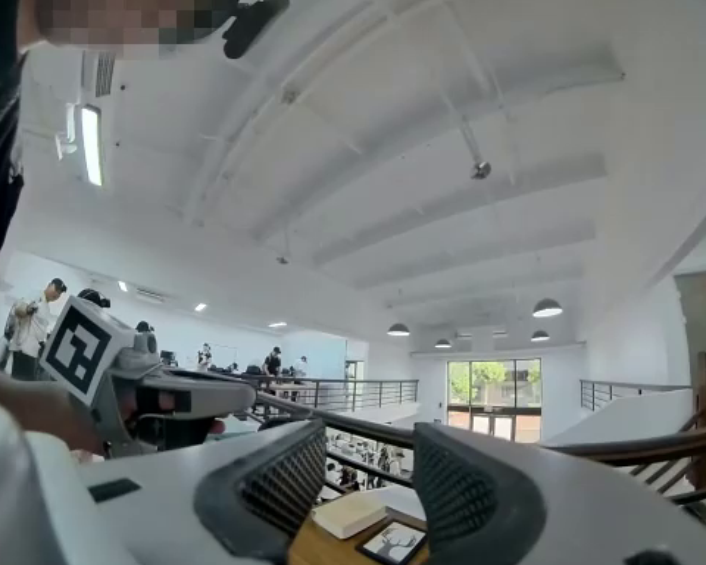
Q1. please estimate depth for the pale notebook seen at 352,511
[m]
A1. ~0.52 m

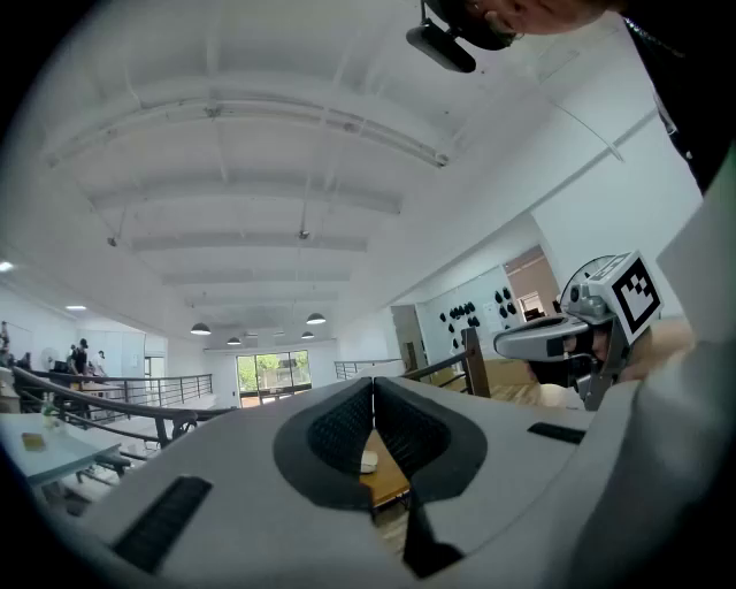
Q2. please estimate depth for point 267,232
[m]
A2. ~3.05 m

